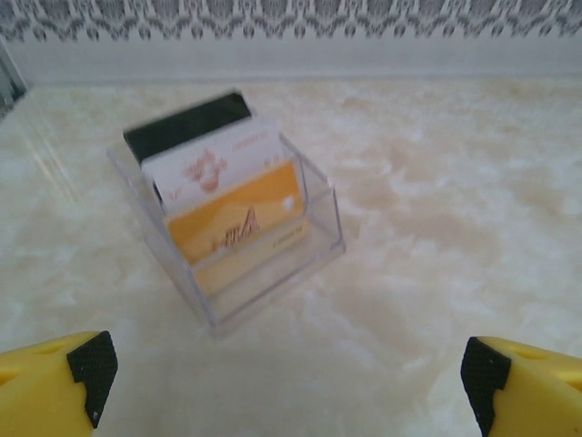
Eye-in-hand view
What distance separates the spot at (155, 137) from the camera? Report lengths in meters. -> 0.220 meters
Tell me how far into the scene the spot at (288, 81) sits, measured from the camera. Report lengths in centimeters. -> 42.2 centimeters
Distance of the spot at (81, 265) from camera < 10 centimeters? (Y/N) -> N
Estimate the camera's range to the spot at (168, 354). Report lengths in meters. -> 0.197 meters
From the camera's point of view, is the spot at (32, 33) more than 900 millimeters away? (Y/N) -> N
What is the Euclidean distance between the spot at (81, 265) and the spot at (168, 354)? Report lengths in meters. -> 0.094 meters
